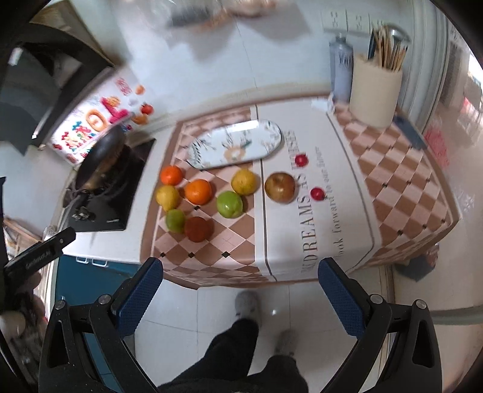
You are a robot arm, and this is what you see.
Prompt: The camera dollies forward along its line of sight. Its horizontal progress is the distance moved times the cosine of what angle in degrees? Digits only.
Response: 56

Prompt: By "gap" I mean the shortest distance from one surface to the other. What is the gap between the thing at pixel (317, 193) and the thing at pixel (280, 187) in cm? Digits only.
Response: 3.7

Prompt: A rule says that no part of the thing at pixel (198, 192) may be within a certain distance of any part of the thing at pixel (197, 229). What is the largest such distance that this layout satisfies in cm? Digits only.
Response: 4.9

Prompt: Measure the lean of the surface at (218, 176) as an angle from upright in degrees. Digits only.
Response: 90

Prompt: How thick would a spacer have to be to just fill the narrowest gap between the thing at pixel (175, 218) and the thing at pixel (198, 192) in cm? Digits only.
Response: 3.3

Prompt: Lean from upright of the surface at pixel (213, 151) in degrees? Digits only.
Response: 89

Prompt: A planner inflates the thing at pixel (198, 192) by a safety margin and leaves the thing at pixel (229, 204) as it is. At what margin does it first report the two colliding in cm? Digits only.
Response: 4.0

